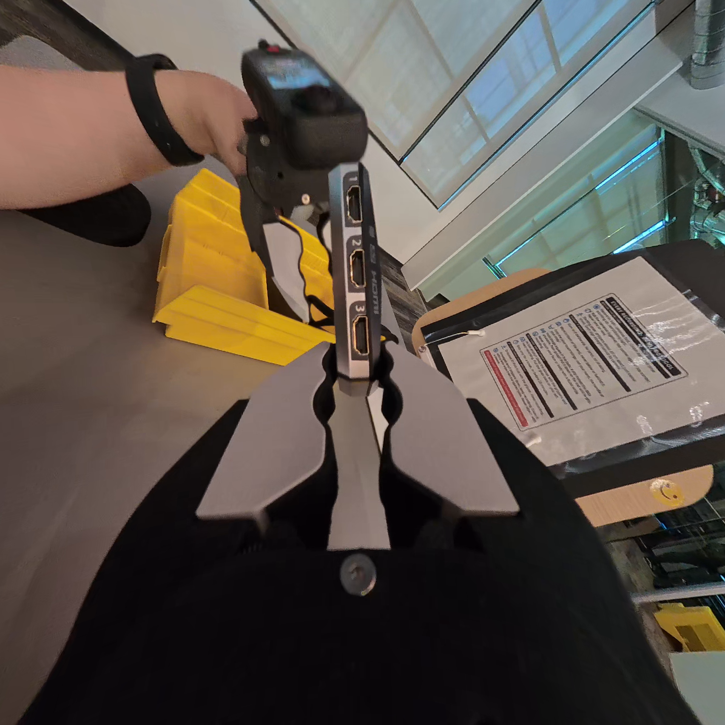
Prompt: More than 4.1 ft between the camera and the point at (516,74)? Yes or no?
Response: Yes

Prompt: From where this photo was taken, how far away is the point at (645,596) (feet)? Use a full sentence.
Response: The range from the camera to the point at (645,596) is 8.8 ft.

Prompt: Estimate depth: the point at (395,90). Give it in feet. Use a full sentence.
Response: Along the camera's viewing axis, the point at (395,90) is 7.9 ft out.

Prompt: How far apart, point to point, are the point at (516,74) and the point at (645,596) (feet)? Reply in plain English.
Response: Straight-line distance, the point at (516,74) to the point at (645,596): 15.1 ft.

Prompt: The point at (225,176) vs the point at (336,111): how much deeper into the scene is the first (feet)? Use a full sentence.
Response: Behind the point at (336,111), at a greater camera distance, sits the point at (225,176), by 1.5 ft.

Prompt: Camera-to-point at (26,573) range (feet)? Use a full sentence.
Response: The picture puts the point at (26,573) at a depth of 0.6 ft.

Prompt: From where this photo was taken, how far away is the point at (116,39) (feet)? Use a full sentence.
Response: In camera coordinates, the point at (116,39) has a depth of 6.1 ft.

